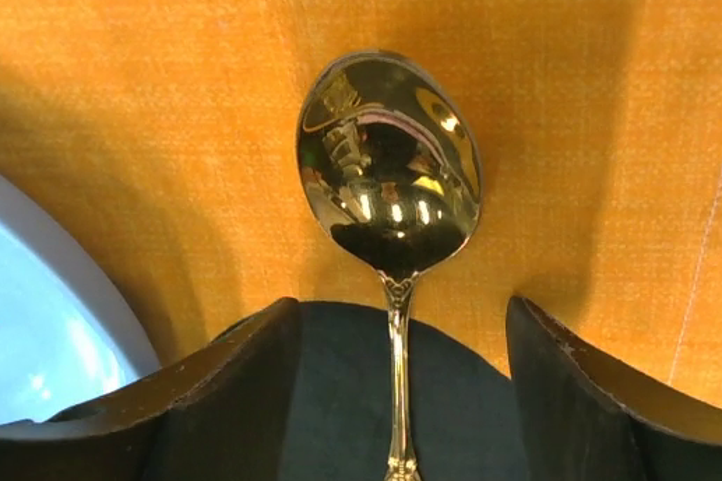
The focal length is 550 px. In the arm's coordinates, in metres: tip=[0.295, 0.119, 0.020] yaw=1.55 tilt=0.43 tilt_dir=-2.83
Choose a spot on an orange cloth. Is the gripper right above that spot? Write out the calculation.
Orange cloth: pixel (647, 56)
Spot straight below the gripper: (404, 304)
Offset right in the image ≈ 0.051 m
Offset up in the image ≈ 0.068 m
Image right, in the arm's axes = (cos(yaw), sin(yaw)) = (cos(1.55), sin(1.55)) = (0.021, 1.000)
Image up, in the arm's axes = (-sin(yaw), cos(yaw)) = (-1.000, 0.021)
Move = offset right × image right + offset up × image up = 0.051 × (0.021, 1.000) + 0.068 × (-1.000, 0.021) = (-0.067, 0.052) m
Target = tip + move = (0.295, 0.119) + (-0.067, 0.052) = (0.228, 0.171) m
Distance to move = √((-0.067)² + 0.052²) = 0.085 m
Lined up (within 0.02 m)? 0.085 ≥ 0.02, so no
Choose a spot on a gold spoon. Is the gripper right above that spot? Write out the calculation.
Gold spoon: pixel (390, 168)
Spot straight below the gripper: (404, 304)
Offset right in the image ≈ -0.001 m
Offset up in the image ≈ 0.045 m
Image right, in the arm's axes = (cos(yaw), sin(yaw)) = (cos(1.55), sin(1.55)) = (0.021, 1.000)
Image up, in the arm's axes = (-sin(yaw), cos(yaw)) = (-1.000, 0.021)
Move = offset right × image right + offset up × image up = -0.001 × (0.021, 1.000) + 0.045 × (-1.000, 0.021) = (-0.045, 0.000) m
Target = tip + move = (0.295, 0.119) + (-0.045, 0.000) = (0.250, 0.119) m
Distance to move = √((-0.045)² + 0.000²) = 0.045 m
Lined up (within 0.02 m)? 0.045 ≥ 0.02, so no
